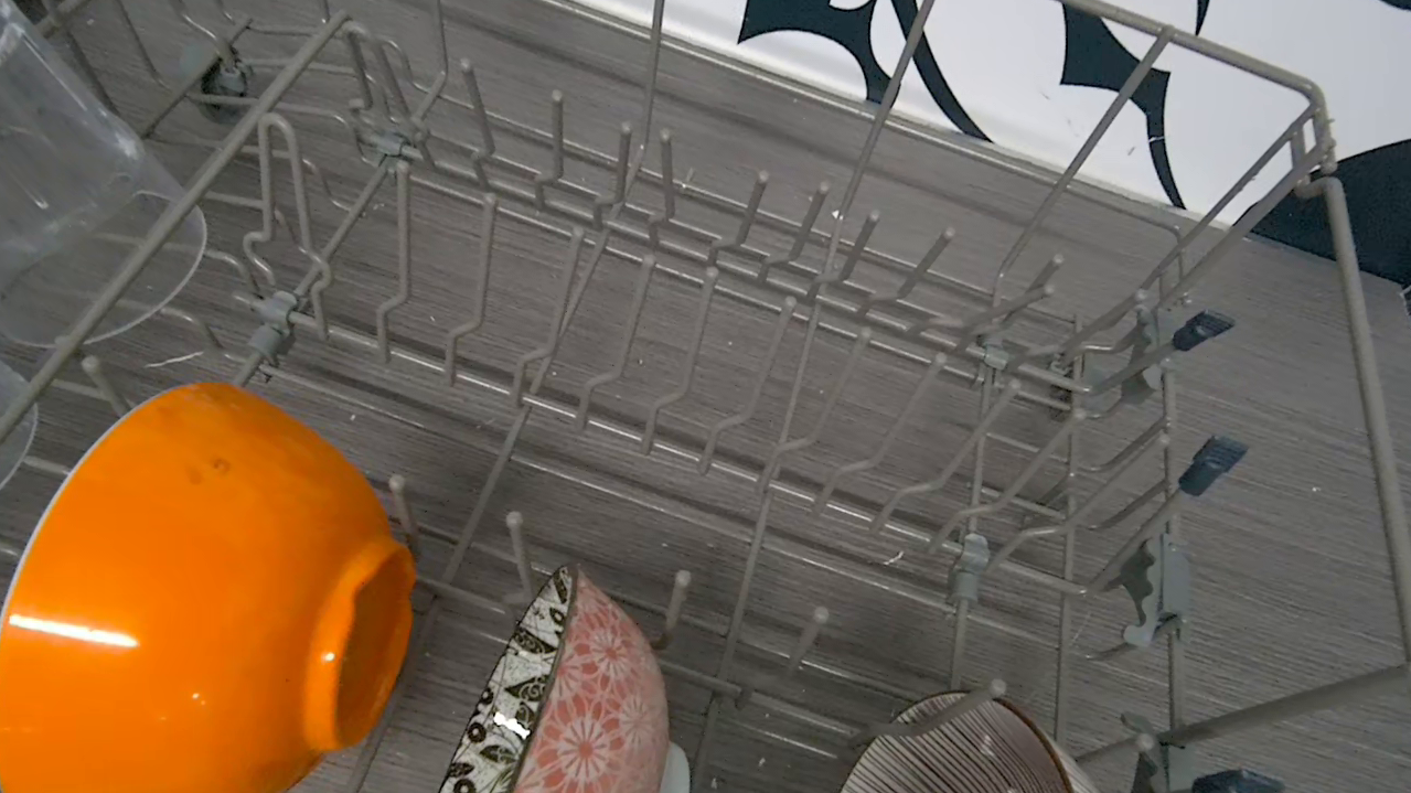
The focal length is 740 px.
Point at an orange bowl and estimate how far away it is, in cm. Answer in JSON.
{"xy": [182, 617], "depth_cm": 16.1}
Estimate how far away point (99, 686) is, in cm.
15.4
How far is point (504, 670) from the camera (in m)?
0.176
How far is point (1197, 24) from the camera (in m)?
0.451
